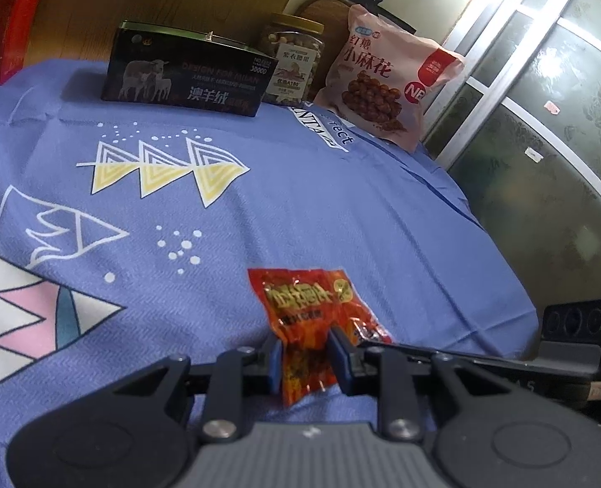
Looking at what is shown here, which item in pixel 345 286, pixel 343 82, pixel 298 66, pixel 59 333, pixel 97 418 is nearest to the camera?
pixel 97 418

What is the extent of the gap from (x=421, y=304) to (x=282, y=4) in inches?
20.77

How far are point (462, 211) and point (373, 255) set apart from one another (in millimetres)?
324

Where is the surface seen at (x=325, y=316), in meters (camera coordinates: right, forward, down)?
(0.013, 0.158, 0.037)

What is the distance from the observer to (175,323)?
0.139 m

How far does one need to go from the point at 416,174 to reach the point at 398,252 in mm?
250

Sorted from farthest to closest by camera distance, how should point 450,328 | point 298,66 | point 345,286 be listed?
1. point 298,66
2. point 450,328
3. point 345,286

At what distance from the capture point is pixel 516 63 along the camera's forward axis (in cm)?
47.3

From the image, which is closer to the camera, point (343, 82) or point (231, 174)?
point (231, 174)

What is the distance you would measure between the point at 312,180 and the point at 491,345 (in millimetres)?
243

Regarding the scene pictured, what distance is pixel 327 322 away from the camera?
6.10 inches

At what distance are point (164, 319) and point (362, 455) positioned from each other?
0.118 m

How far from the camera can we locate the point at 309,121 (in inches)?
17.72

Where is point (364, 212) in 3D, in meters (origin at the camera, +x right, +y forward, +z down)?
(0.063, 0.305, -0.032)

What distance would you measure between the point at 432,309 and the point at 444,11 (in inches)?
28.52

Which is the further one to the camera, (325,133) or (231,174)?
(325,133)

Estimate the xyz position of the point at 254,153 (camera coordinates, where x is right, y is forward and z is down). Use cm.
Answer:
(-4.4, 28.9, -8.7)

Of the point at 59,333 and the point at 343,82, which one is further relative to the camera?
the point at 343,82

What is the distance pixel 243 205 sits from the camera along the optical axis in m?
0.225

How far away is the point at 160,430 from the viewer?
0.053m

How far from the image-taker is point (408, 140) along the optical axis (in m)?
0.553

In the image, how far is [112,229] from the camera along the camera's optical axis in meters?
0.159

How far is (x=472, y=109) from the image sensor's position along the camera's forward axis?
612mm
